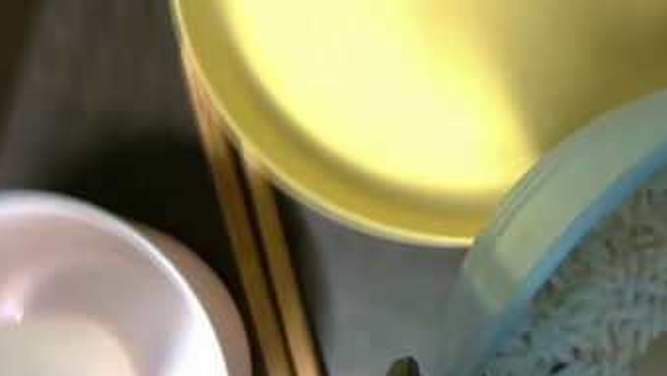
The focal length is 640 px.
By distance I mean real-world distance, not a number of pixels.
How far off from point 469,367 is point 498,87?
144mm

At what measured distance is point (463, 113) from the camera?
20.8 cm

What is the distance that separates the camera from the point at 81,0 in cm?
24.1

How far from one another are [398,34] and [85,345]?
0.481ft

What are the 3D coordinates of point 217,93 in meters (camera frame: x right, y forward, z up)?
(-0.036, 0.213, 0.031)

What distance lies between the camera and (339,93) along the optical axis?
0.22 m

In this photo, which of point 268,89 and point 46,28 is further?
point 46,28

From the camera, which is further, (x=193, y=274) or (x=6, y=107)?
(x=6, y=107)

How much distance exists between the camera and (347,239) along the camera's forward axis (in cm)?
22.0

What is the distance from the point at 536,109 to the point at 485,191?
32 mm

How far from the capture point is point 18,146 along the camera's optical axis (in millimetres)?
247

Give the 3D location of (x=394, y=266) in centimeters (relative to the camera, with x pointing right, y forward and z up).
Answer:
(2.1, 21.6, -2.7)

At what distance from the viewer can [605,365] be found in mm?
116

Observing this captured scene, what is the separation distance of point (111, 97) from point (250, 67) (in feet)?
0.18

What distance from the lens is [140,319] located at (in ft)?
0.78

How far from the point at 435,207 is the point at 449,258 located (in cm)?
1.9

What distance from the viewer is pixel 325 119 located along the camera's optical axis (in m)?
0.22

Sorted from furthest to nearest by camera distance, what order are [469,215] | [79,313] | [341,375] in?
[79,313], [341,375], [469,215]

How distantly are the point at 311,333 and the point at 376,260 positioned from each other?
0.111 ft

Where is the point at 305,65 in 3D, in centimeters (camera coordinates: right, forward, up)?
(-0.8, 21.9, 4.1)

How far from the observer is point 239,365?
21.7cm

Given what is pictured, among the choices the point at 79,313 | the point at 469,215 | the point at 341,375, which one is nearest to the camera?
the point at 469,215
